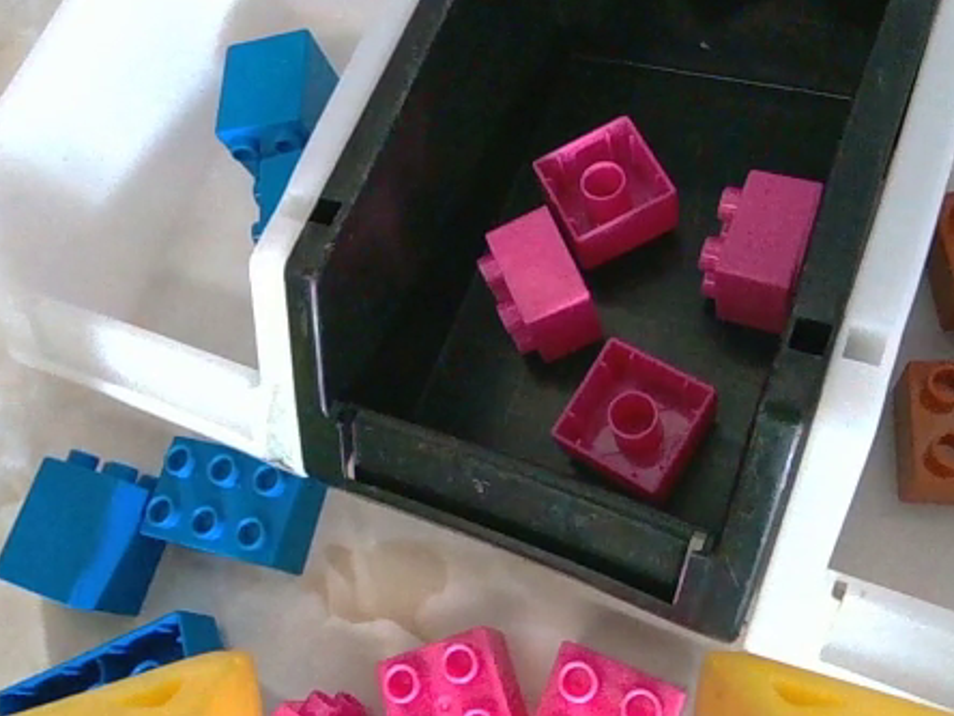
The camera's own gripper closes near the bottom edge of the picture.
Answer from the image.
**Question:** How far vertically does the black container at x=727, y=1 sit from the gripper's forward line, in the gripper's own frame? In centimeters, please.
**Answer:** up: 6.5 cm

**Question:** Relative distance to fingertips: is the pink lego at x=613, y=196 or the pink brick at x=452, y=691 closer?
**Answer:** the pink brick

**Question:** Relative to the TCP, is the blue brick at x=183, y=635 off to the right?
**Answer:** no

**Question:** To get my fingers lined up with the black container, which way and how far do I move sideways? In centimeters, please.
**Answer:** right: 7.3 cm

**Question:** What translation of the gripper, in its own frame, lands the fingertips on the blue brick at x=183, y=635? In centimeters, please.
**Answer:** left: 8.2 cm / down: 9.6 cm / forward: 11.4 cm

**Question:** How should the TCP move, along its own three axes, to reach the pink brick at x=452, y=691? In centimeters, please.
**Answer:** left: 0.5 cm / down: 9.1 cm / forward: 8.8 cm

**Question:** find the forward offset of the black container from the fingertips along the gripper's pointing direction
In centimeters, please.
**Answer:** 19.6 cm

